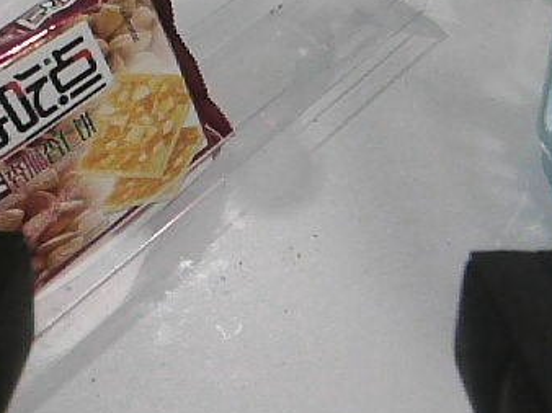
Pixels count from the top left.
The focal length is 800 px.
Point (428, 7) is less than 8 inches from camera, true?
No.
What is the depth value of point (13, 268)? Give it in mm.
101 millimetres.
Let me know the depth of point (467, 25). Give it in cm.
50.9 centimetres.
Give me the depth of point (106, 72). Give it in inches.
14.3 inches.
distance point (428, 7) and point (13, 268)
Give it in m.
0.461 metres.
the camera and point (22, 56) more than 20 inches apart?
No.
